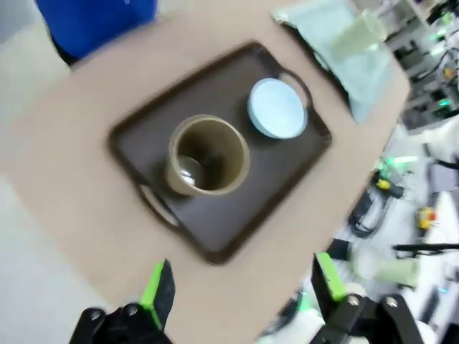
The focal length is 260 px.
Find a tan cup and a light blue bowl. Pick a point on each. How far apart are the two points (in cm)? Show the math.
Tan cup: pixel (209, 155), depth ≈ 40.3 cm
Light blue bowl: pixel (277, 115), depth ≈ 45.9 cm
Difference in the image plane ≈ 14.3 cm
Depth difference = 45.9 - 40.3 = 5.6 cm
Distance = √(difference in the image plane² + depth difference²) = √(14.3² + 5.6²) = 15.4 cm
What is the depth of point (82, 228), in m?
0.361
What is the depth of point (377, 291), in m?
0.758
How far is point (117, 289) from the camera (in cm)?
36.5
